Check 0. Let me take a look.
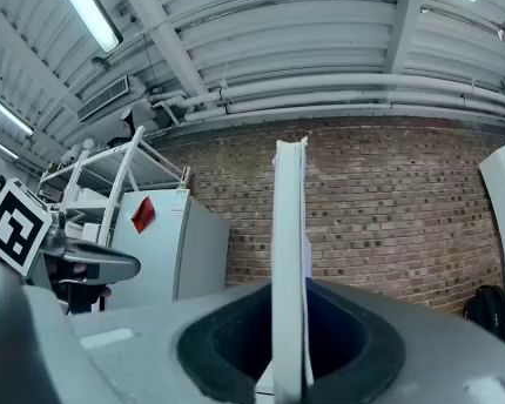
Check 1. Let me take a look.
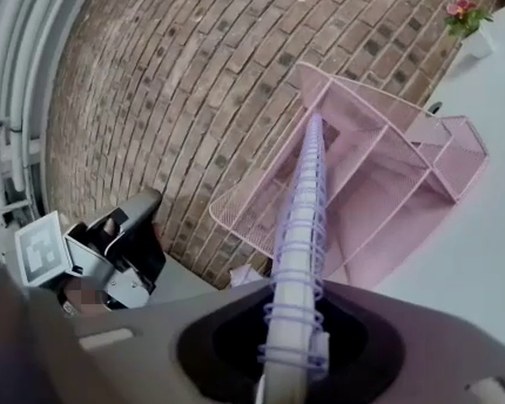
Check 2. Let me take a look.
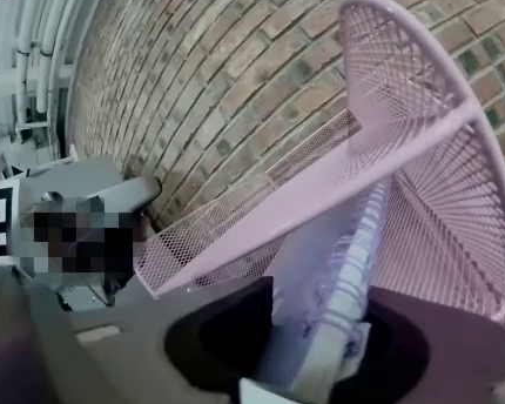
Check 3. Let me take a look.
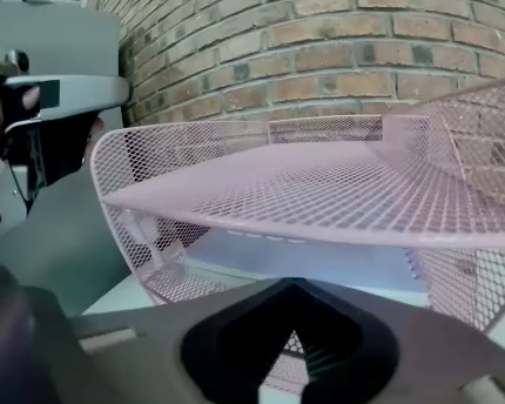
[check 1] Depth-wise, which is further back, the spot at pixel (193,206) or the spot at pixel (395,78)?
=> the spot at pixel (193,206)
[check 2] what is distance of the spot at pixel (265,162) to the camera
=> approximately 401 millimeters
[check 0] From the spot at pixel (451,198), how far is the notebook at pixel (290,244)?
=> approximately 1717 millimeters
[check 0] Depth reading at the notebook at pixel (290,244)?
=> approximately 98 millimeters
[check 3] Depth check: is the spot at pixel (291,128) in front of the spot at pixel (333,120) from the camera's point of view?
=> nope
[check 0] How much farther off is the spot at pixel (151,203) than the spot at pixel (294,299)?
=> approximately 841 millimeters
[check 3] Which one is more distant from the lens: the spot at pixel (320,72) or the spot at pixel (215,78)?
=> the spot at pixel (215,78)
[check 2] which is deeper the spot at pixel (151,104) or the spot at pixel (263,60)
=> the spot at pixel (151,104)
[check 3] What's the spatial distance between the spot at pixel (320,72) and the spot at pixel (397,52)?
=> approximately 149 millimeters
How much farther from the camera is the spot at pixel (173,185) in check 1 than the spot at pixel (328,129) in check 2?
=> 354 millimeters
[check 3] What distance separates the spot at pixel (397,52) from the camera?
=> approximately 179 millimeters
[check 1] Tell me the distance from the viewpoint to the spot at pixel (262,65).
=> approximately 428 millimeters
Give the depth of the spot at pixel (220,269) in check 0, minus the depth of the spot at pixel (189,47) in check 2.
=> 802 millimeters
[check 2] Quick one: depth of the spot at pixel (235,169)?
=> approximately 448 millimeters
